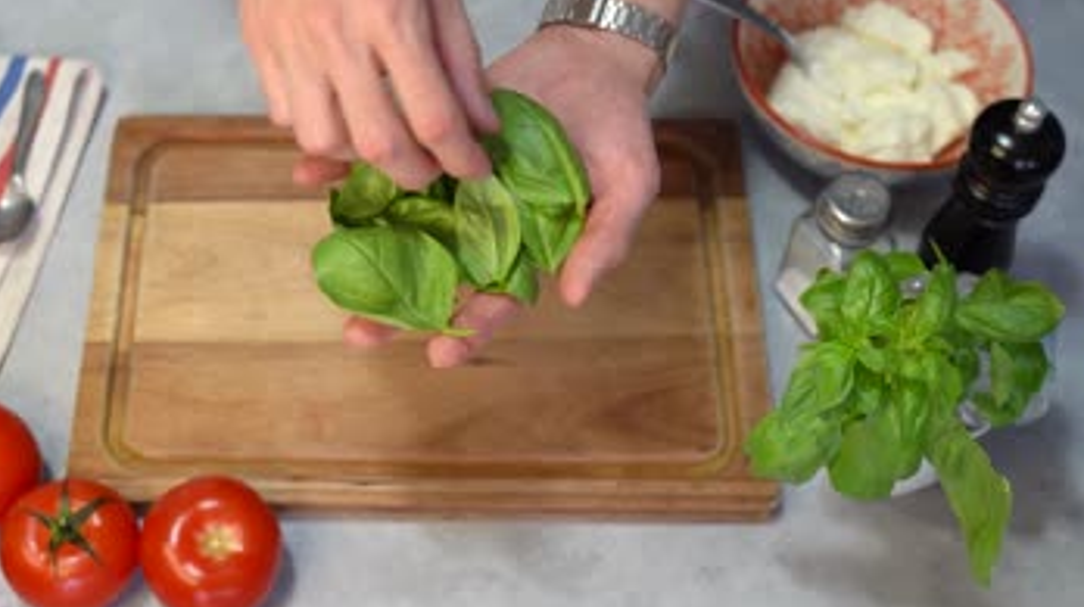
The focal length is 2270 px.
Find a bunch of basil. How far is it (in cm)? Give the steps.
Position in the image: (911, 387)
Edge pixels: (774, 477), (1048, 291)
Size in the image = √((1048 − 774)² + (477 − 291)²) = 331 px
Real size ≈ 15.2 cm
Depth = focal length × real size ÷ size in the image = 2270 × 15.2 ÷ 331 = 104.2 cm
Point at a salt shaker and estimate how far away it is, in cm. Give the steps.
Position in the image: (833, 238)
Edge pixels: (783, 300), (876, 178)
Size in the image = √((876 − 783)² + (300 − 178)²) = 153 px
Real size ≈ 8.1 cm
Depth = focal length × real size ÷ size in the image = 2270 × 8.1 ÷ 153 = 120.2 cm
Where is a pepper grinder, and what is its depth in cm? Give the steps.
Position in the image: (995, 185)
Edge pixels: (954, 266), (1041, 104)
Size in the image = √((1041 − 954)² + (266 − 104)²) = 184 px
Real size ≈ 9.2 cm
Depth = focal length × real size ÷ size in the image = 2270 × 9.2 ÷ 184 = 113.5 cm
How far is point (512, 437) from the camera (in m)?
1.193
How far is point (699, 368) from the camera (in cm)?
121.1
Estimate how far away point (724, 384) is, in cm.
120.8
